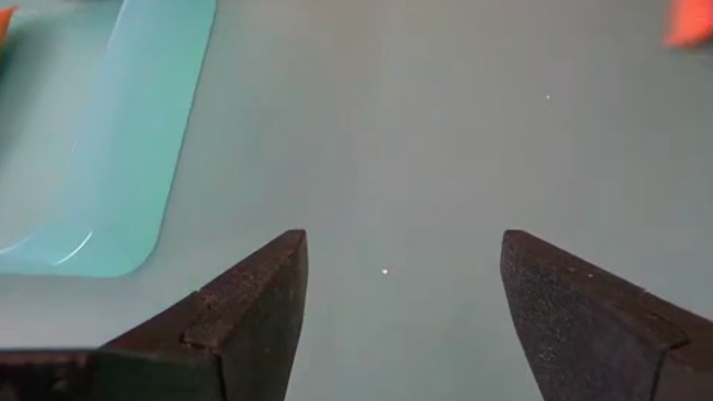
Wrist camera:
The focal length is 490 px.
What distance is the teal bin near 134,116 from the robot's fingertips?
The fingertips are 142 mm from the teal bin near 134,116.
